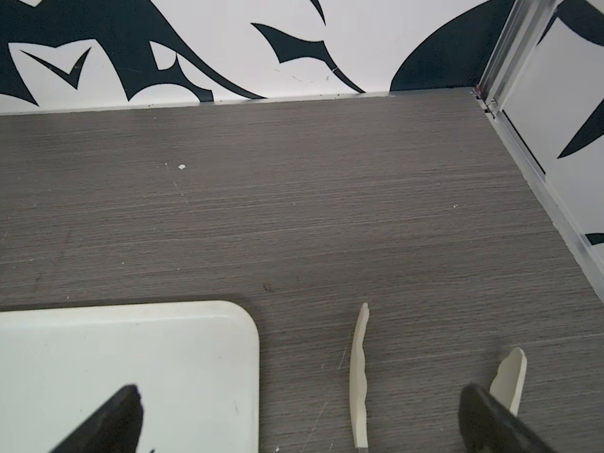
nearer to lens (the point at x=189, y=399 / the point at x=596, y=162) ... point at x=189, y=399
range to the point at x=66, y=329 (centimetres) ... 28.8
line length the point at x=66, y=329 to the point at x=189, y=399 (centimetres) ... 12.2
3D dist the point at x=596, y=162 to the point at x=355, y=120 (centimetres) ... 27.6
